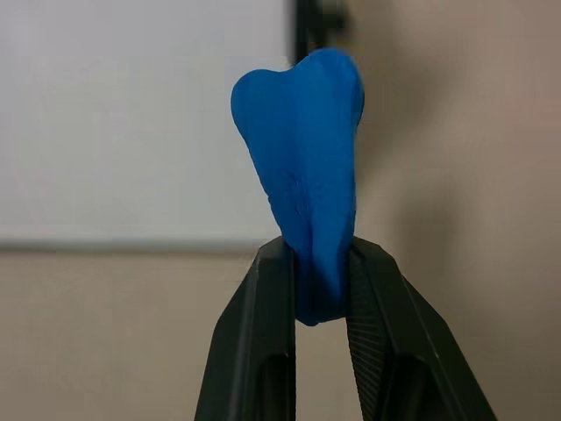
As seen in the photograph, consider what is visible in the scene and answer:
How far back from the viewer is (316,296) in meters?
0.085

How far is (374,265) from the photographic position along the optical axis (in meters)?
0.075

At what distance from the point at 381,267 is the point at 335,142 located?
32 millimetres

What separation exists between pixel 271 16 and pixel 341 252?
93 millimetres

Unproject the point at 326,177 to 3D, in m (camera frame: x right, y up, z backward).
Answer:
(0.012, 0.008, -0.085)

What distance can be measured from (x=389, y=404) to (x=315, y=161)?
0.054 metres

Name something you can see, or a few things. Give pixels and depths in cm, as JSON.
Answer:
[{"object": "eraser", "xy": [303, 176], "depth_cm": 8.6}]

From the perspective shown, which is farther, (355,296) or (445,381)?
(355,296)

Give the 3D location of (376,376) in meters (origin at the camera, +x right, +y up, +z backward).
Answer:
(0.019, -0.032, -0.065)

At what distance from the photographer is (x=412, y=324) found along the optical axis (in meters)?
0.063

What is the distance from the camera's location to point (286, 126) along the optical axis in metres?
0.088

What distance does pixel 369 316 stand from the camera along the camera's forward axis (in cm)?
6.8

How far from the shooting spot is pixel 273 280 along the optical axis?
72 millimetres

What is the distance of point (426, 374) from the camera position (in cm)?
5.9

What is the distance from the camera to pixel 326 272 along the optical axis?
83 mm

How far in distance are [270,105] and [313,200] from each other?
27mm

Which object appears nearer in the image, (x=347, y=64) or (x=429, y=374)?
(x=429, y=374)
